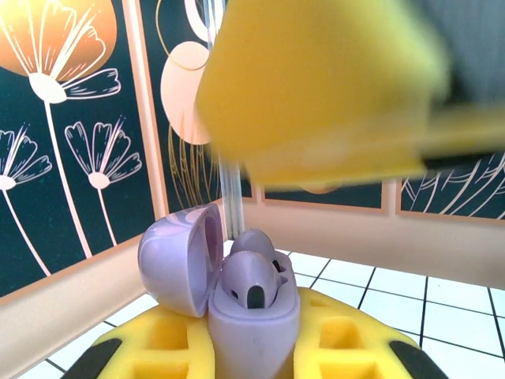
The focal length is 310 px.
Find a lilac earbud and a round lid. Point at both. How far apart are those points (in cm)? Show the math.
Lilac earbud: at (249, 278), depth ~ 6.3 cm
Round lid: at (181, 246), depth ~ 6.3 cm
Offset in the image plane ~ 1.5 cm
Depth offset = 6.3 - 6.3 = 0.0 cm
Straight-line distance = sqrt(offset in the image plane**2 + depth offset**2) = sqrt(1.5**2 + 0.0**2) = 1.5 cm
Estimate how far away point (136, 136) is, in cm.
64.4
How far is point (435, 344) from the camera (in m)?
0.45
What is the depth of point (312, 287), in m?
0.62
